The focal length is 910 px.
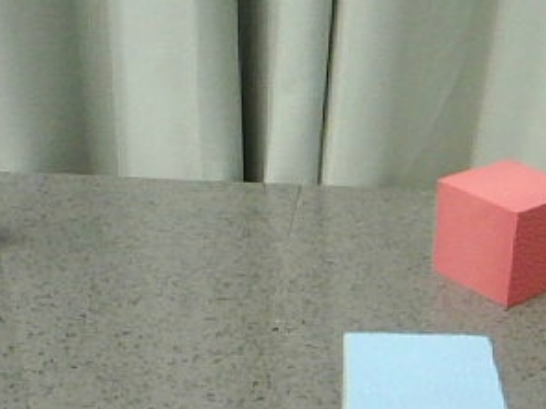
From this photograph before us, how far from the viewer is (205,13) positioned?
2.082 ft

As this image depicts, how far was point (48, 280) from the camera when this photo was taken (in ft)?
1.764

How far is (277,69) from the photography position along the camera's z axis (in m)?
0.649

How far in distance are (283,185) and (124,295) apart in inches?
7.50

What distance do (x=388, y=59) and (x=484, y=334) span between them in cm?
23.7

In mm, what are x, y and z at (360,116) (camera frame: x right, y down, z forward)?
(63, -63, 653)

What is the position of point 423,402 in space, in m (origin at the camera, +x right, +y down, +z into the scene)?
(0.054, 0.071, 0.318)

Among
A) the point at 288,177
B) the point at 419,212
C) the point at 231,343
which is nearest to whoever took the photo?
the point at 231,343

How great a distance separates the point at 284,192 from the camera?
0.659 metres

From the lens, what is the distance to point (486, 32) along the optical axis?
0.654 m

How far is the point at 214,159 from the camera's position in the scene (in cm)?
67.8

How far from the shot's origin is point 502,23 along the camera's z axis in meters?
0.651

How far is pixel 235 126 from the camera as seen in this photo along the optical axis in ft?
2.219

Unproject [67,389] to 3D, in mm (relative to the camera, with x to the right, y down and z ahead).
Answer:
(-97, 88, 436)

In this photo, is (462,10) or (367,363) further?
(462,10)

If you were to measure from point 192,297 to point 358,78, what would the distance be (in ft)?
0.707

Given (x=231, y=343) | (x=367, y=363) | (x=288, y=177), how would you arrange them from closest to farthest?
(x=367, y=363)
(x=231, y=343)
(x=288, y=177)

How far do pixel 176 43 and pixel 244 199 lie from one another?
117 millimetres

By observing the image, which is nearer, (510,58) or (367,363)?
(367,363)

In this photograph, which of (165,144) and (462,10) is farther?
(165,144)

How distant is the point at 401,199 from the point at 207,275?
0.568 ft

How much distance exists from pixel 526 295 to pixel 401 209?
14.4 centimetres

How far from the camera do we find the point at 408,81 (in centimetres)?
65.2
